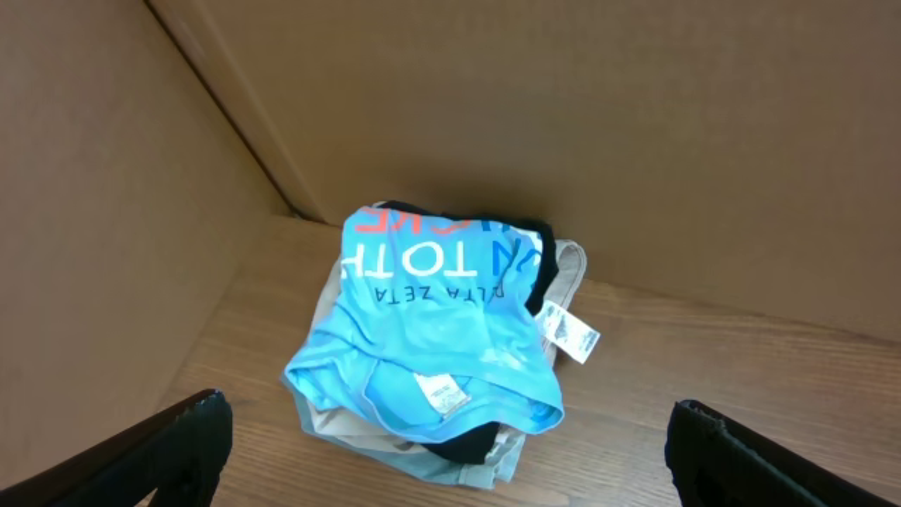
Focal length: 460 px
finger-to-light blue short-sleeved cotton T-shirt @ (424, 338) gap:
30.7 cm
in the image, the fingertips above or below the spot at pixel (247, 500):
above
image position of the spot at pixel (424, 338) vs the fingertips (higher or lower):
higher
